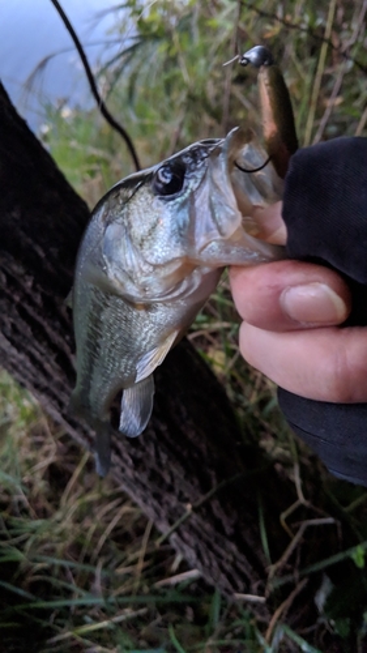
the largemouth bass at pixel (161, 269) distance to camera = 8 inches
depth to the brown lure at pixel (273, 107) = 7 inches
